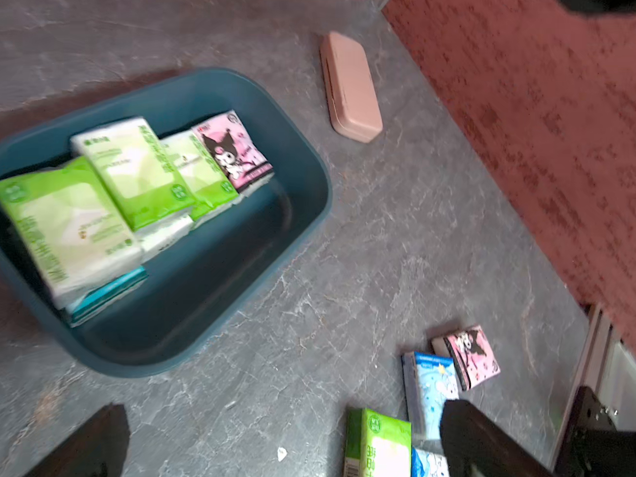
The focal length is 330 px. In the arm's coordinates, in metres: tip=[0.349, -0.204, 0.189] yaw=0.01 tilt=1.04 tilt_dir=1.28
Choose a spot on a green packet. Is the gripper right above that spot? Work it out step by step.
Green packet: pixel (143, 181)
Where the gripper would land: (169, 422)
Error right in the image ≈ -0.052 m
Error up in the image ≈ 0.139 m
Image right, in the arm's axes = (cos(yaw), sin(yaw)) = (cos(0.01), sin(0.01)) = (1.000, 0.010)
Image up, in the arm's axes = (-sin(yaw), cos(yaw)) = (-0.010, 1.000)
Move = error right * image right + error up * image up = -0.052 * (1.000, 0.010) + 0.139 * (-0.010, 1.000) = (-0.053, 0.138) m
Goal = tip + move = (0.349, -0.204) + (-0.053, 0.138) = (0.296, -0.066) m
Length of the move = sqrt((-0.053)^2 + 0.138^2) = 0.148 m
Lined up (within 0.02 m)? 0.148 >= 0.02, so no
